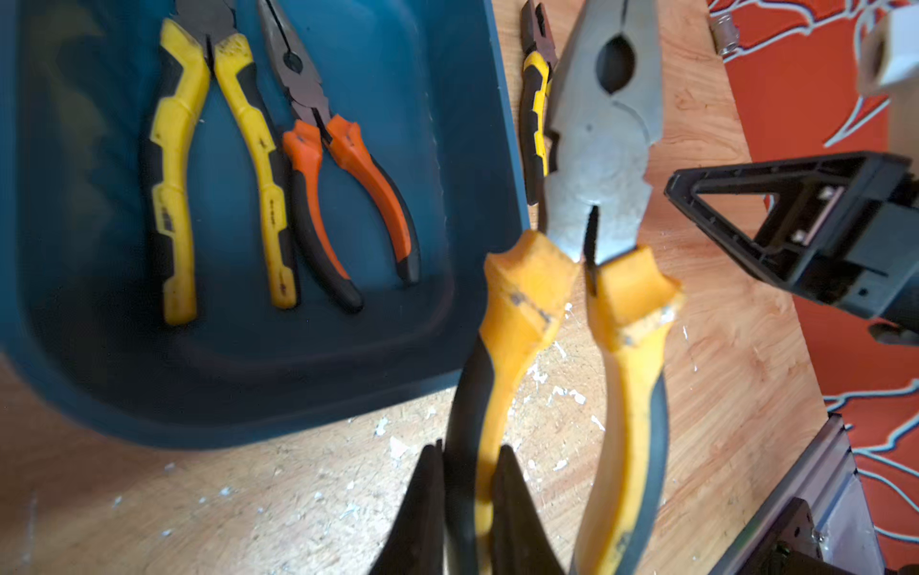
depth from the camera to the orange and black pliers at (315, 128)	162 mm
